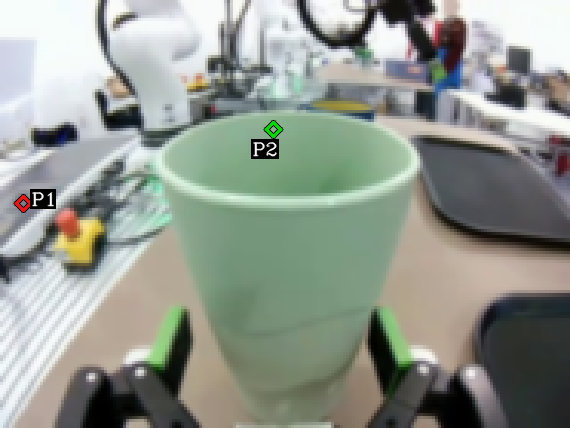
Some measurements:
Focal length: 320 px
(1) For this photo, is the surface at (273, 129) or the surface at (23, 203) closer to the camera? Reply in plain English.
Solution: In the comparison between the surface at (273, 129) and the surface at (23, 203), the closer to the camera is the surface at (273, 129).
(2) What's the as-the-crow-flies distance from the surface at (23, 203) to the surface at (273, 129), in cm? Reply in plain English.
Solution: Straight-line distance, the surface at (23, 203) to the surface at (273, 129): 76.5 cm.
